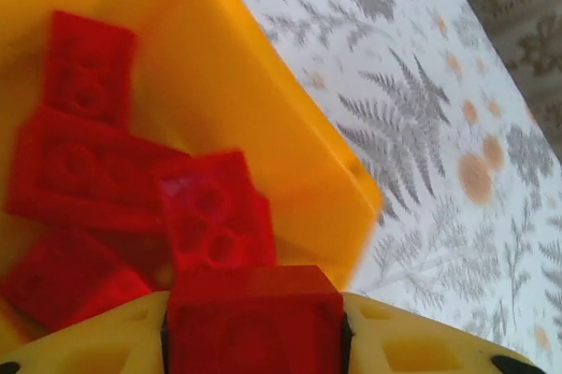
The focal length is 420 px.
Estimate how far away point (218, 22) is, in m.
0.139
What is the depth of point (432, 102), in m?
0.316
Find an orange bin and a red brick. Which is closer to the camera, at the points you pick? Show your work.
Orange bin: pixel (263, 128), depth ≈ 15.5 cm
Red brick: pixel (255, 332), depth ≈ 7.5 cm
Comparison: 7.5 < 15.5
Answer: red brick
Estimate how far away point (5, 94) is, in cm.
16.2
